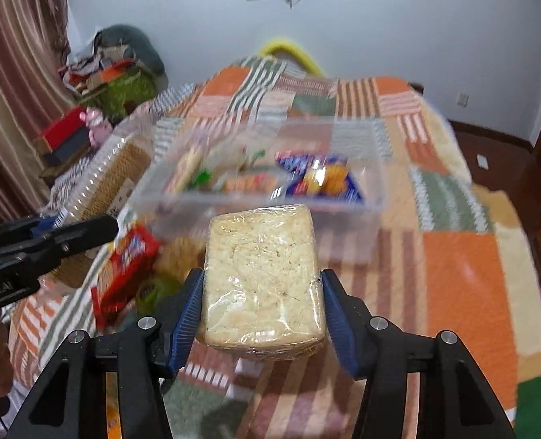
Prompt: How much distance separates the camera from the spot at pixel (209, 116)? Give it in cm. Roughly is fine.
Response: 65

Prompt: Looking at this photo, what's the depth of the spot at pixel (365, 230)? Give it in cm. Roughly is fine.
Response: 19

Prompt: For the spot at pixel (421, 275) and the spot at pixel (157, 200), whose distance to the camera is larger?
Response: spot at pixel (157, 200)

Prompt: Checking: how far is the spot at pixel (157, 200) from the spot at pixel (421, 275)? Give it in cm. Roughly is fine.
Response: 26

